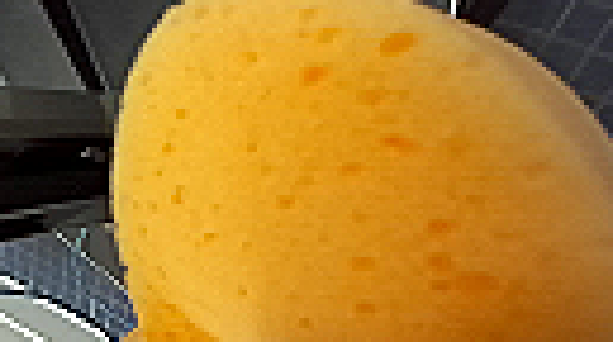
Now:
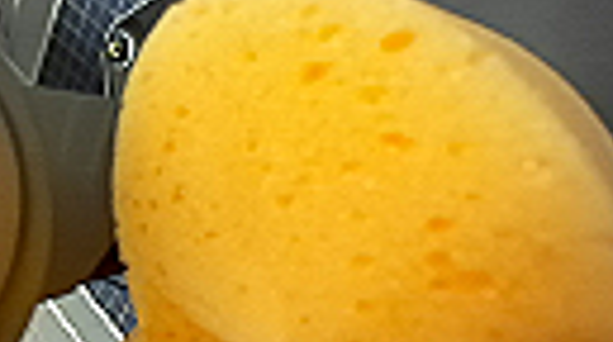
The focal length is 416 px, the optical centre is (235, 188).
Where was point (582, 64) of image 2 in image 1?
out of view
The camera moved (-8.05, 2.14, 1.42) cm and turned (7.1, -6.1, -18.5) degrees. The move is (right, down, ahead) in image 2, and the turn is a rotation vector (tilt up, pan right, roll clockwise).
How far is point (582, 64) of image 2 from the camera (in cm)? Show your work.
In image 1: out of view, so can't triangulate
Estimated depth ≈ 33.2 cm
